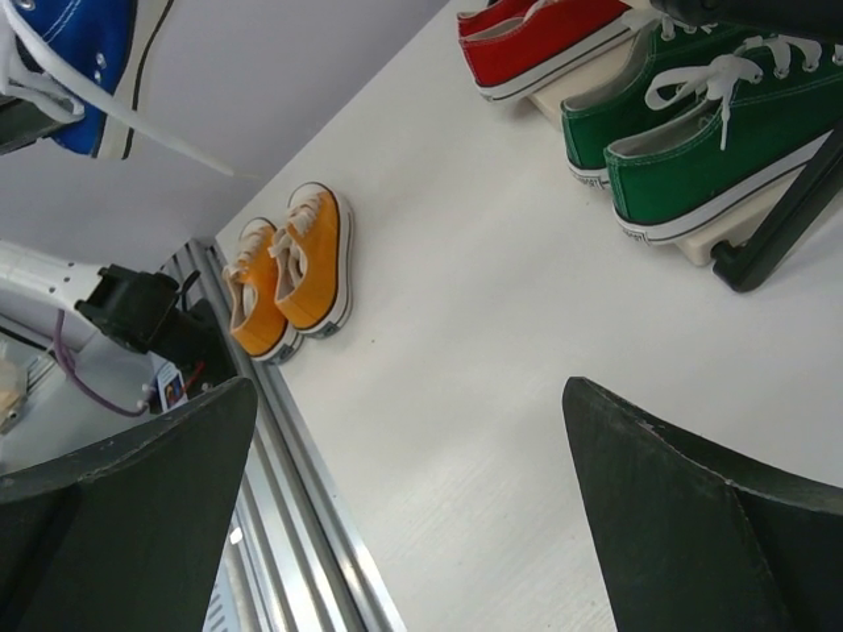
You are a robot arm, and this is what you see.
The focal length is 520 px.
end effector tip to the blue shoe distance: 25 centimetres.
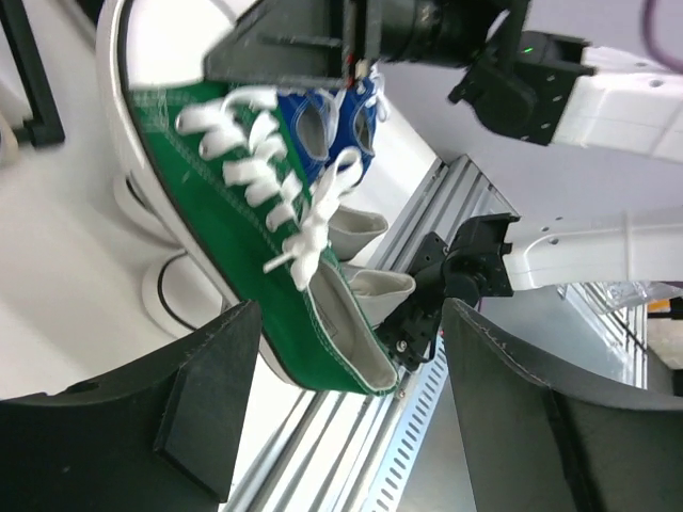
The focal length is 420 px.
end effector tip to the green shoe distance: 12 centimetres.
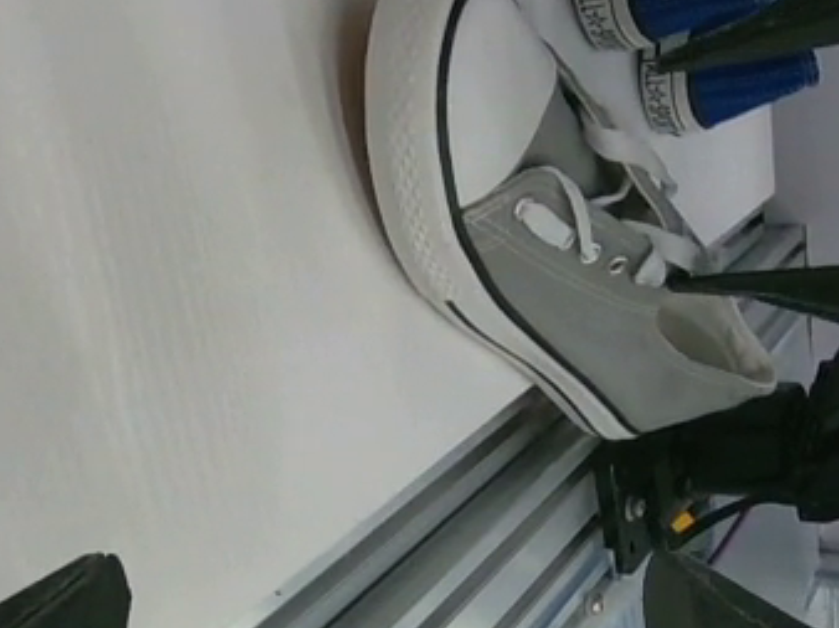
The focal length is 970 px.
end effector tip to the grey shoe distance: 20 centimetres.
